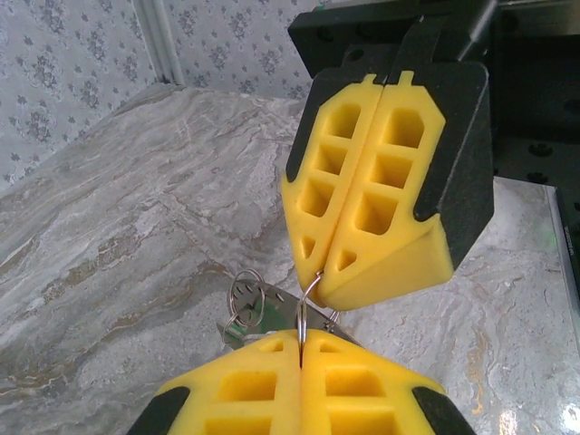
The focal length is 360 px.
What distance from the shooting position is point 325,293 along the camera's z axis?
98mm

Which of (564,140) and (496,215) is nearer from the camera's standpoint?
(564,140)

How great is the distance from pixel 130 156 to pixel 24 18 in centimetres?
24.3

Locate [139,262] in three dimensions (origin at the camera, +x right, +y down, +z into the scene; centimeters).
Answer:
(-17.6, 5.0, 40.1)

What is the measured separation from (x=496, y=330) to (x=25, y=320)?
456 mm

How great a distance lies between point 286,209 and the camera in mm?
110

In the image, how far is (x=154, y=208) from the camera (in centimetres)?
46.3

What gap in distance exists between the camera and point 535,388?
287 mm

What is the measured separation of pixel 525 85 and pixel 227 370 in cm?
11.3

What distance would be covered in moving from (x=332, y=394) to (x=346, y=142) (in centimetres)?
6.5

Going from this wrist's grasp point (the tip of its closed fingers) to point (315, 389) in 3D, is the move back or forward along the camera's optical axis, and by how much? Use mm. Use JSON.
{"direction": "back", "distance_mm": 30}

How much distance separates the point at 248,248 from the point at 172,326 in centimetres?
11.6

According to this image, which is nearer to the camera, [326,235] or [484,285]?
[326,235]

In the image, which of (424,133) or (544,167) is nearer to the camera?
(424,133)

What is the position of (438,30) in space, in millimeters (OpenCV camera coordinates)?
(37, -49, 91)

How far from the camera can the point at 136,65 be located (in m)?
0.731

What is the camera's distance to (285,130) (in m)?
0.582

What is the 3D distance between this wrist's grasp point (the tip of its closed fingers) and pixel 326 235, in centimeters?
3.2

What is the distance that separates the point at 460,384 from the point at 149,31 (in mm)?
809

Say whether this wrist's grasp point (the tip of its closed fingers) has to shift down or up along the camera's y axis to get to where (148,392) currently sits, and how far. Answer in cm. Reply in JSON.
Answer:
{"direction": "down", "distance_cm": 11.3}

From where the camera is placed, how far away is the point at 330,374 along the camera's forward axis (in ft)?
0.230

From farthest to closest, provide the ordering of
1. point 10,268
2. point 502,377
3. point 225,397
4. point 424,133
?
point 10,268
point 502,377
point 424,133
point 225,397

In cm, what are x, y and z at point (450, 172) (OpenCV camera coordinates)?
(3.6, -1.1, 8.2)

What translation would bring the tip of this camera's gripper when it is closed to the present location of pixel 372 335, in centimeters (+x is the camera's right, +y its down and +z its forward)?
(7.0, 7.3, 23.4)

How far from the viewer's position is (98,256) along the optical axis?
1.345ft

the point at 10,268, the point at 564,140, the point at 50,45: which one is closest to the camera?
the point at 564,140

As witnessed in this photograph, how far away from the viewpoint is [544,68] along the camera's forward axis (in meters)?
0.099
